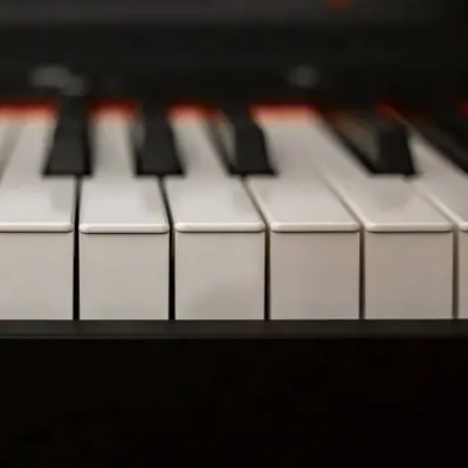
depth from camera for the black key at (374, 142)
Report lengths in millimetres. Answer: 582 millimetres
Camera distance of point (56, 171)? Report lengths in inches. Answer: 22.3 inches
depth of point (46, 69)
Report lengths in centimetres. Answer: 67.7 centimetres
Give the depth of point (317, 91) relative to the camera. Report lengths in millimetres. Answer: 673 millimetres
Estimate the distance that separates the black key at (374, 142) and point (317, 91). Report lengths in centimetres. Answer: 9.4 centimetres
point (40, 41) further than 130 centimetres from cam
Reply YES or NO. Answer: NO
